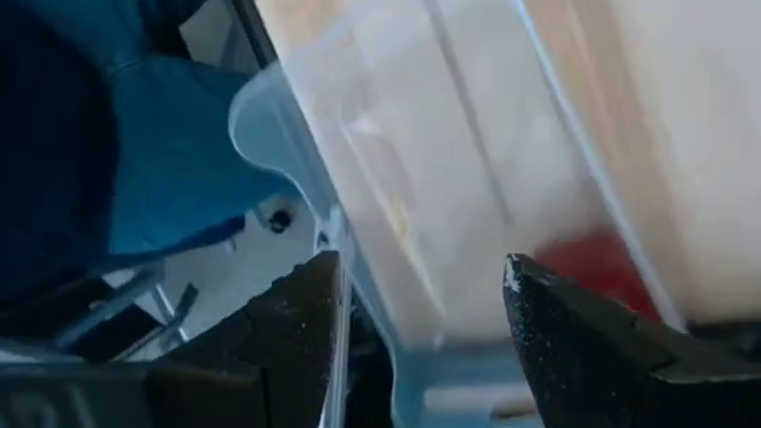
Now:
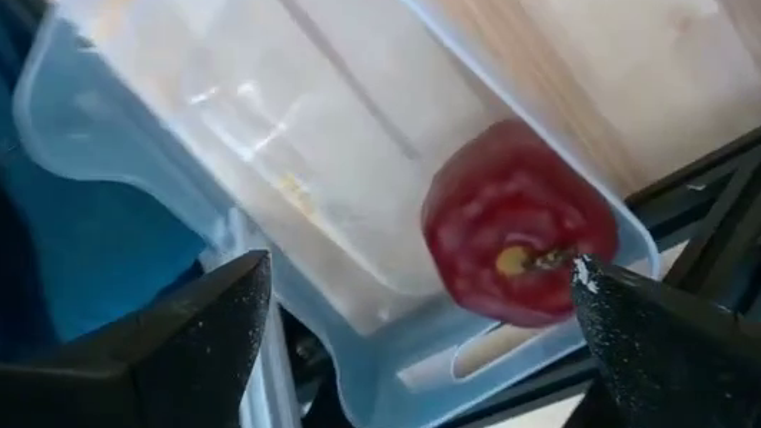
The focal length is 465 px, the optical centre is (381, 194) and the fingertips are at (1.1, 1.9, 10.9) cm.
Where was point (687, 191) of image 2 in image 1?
[739, 336]
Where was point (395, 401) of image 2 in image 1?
[431, 419]
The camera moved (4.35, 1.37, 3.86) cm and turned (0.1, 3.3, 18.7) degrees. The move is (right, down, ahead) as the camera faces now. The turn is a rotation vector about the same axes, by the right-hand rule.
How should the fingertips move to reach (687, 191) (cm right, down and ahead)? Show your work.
In image 1: (739, 336)
Lens distortion: small
With the camera's turn undone = (739, 336) rotated by (-0.1, -3.3, -18.7) degrees = (724, 218)
Disparity in x = 724 - 687 = 37 px
Pixels from centre = 724 - 381 = 343 px
Depth = (focal length * move right - pixels from centre * move ahead) / disparity = (465 * 4.35 - 343 * 3.86) / 37 = (2022.75 - 1323.98) / 37 = 698.77 / 37 = 18.9 cm
Right of the camera ~ 12.6 cm
Down from the camera ~ -0.1 cm
Offset = (right, down, depth) - fingertips = (12.6, -0.1, 18.9) - (1.1, 1.9, 10.9) = (11.5, -2.0, 8.0) cm
Between the fingers? no
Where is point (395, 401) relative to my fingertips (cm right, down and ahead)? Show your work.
In image 1: (431, 419)
Lens distortion: small
With the camera's turn undone = (431, 419) rotated by (-0.1, -3.3, -18.7) degrees = (473, 395)
Disparity in x = 473 - 395 = 78 px
Pixels from centre = 473 - 381 = 92 px
Depth = (focal length * move right - pixels from centre * move ahead) / disparity = (465 * 4.35 - 92 * 3.86) / 78 = (2022.75 - 355.12) / 78 = 1667.63 / 78 = 21.4 cm
Right of the camera = (x - centre x) * depth / focal length = (395 - 381) * 21.4 / 465 = 0.6 cm
Down from the camera = (y - centre y) * depth / focal length = (401 - 194) * 21.4 / 465 = 9.5 cm
Offset = (right, down, depth) - fingertips = (0.6, 9.5, 21.4) - (1.1, 1.9, 10.9) = (-0.5, 7.6, 10.5) cm
Between the fingers? no
